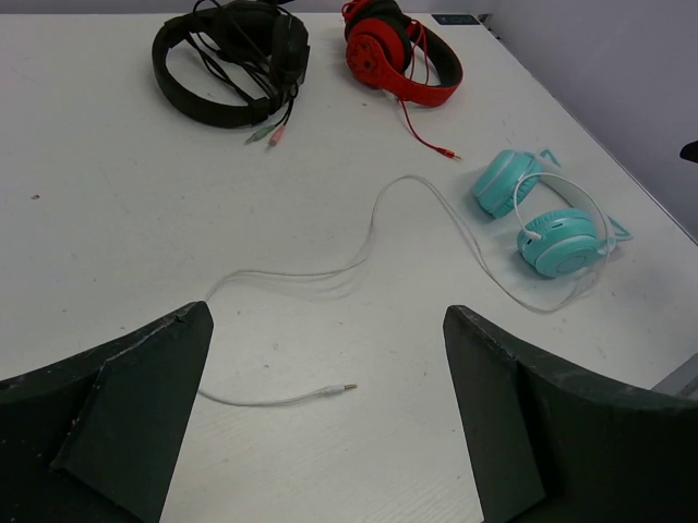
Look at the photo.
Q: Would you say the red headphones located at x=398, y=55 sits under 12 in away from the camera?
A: No.
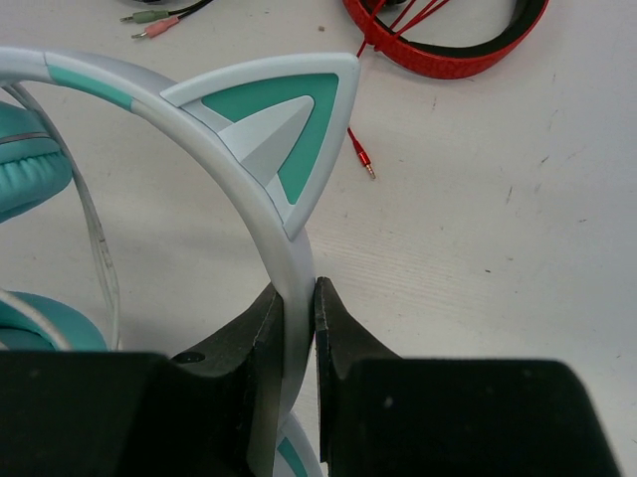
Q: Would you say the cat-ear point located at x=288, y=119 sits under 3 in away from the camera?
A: No.
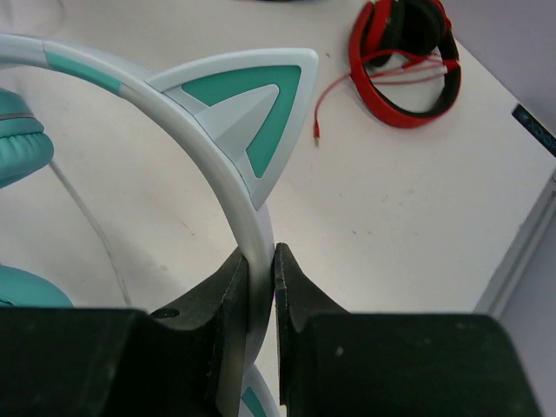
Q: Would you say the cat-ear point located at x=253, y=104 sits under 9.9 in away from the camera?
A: Yes.
